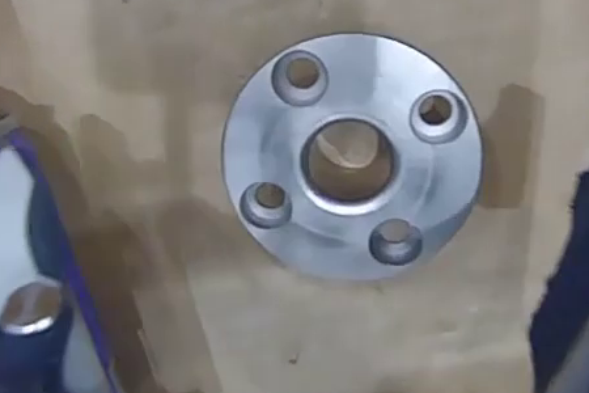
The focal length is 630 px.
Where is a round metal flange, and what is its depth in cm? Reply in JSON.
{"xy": [351, 148], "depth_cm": 15.2}
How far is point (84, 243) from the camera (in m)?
0.172
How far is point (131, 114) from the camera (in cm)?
16.0
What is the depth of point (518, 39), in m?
0.146
